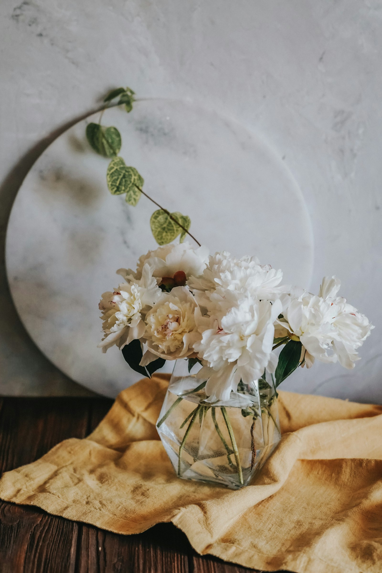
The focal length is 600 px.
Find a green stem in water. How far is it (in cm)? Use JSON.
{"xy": [233, 444], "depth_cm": 68.1}
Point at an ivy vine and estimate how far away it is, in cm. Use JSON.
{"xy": [130, 175], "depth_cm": 85.4}
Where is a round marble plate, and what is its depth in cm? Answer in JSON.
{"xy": [118, 232], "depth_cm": 90.1}
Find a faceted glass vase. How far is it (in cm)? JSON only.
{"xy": [218, 429], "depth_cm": 68.3}
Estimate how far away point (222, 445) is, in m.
0.687
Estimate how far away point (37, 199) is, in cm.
88.2
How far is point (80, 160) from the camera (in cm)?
87.5
